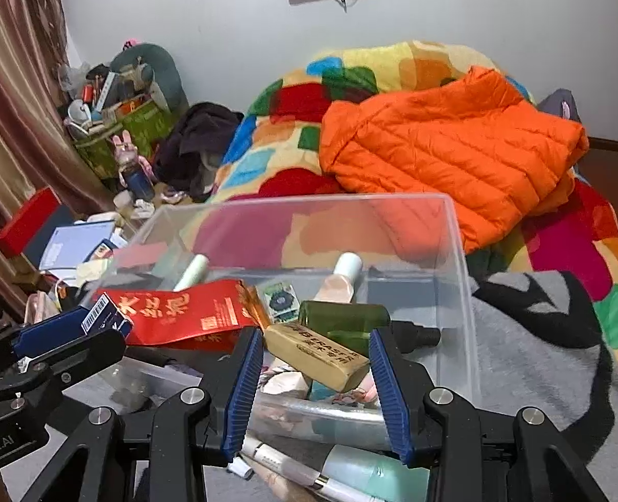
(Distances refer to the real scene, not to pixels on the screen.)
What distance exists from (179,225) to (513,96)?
0.620 meters

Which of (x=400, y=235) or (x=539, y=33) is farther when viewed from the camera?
(x=539, y=33)

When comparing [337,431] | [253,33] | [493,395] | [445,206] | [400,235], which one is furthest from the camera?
[253,33]

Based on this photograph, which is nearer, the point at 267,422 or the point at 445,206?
the point at 267,422

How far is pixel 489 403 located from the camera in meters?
0.161

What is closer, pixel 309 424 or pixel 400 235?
pixel 309 424

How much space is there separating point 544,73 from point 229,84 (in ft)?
5.825

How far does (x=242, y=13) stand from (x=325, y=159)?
1.344 metres

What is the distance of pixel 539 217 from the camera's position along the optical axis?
1.345ft

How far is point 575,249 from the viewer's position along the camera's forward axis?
0.359 metres

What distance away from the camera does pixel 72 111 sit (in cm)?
142.6

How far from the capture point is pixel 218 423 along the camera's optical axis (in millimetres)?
69

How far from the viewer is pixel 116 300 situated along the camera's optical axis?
203 mm

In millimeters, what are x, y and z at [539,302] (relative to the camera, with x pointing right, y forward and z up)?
(170, 186, -37)

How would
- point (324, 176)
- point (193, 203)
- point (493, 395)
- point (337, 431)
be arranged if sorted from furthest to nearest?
point (193, 203) → point (324, 176) → point (493, 395) → point (337, 431)

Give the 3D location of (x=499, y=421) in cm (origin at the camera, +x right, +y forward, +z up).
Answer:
(5.2, 6.6, -4.6)

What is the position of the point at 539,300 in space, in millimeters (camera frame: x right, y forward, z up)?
(174, 192, -37)

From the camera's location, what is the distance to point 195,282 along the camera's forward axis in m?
0.290

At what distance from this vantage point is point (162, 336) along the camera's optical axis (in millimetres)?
196

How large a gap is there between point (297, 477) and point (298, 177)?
494 mm

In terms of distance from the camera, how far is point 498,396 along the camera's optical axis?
162mm

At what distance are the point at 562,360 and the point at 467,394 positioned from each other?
122 mm

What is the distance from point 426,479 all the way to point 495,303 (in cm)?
13.4
